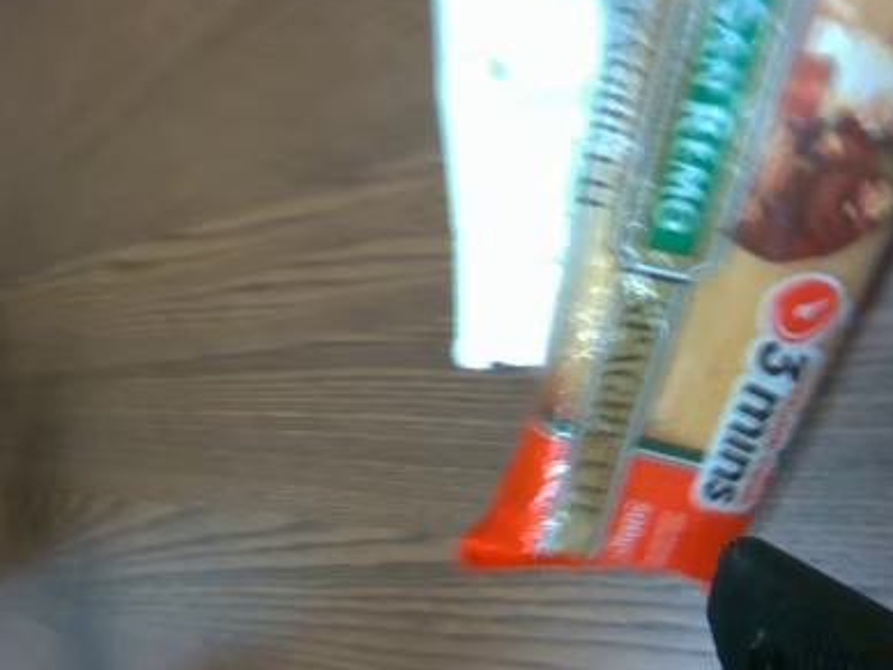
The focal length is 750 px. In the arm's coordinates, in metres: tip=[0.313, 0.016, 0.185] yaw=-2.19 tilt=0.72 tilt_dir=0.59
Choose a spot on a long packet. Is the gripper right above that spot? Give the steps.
Long packet: pixel (802, 10)
Going straight down, the gripper lands at: (668, 363)
Error right in the picture: about 0.024 m
Error up in the picture: about 0.086 m
Picture right, in the arm's axes = (cos(yaw), sin(yaw)) = (cos(-2.19), sin(-2.19)) = (-0.580, -0.814)
Picture up, in the arm's axes = (-sin(yaw), cos(yaw)) = (0.814, -0.580)
Move = error right * picture right + error up * picture up = 0.024 * (-0.580, -0.814) + 0.086 * (0.814, -0.580) = (0.056, -0.069) m
New position = tip + move = (0.313, 0.016) + (0.056, -0.069) = (0.369, -0.053) m
Distance to move = sqrt(0.056^2 + (-0.069)^2) = 0.089 m
Lined up (within 0.02 m)? 0.089 >= 0.02, so no
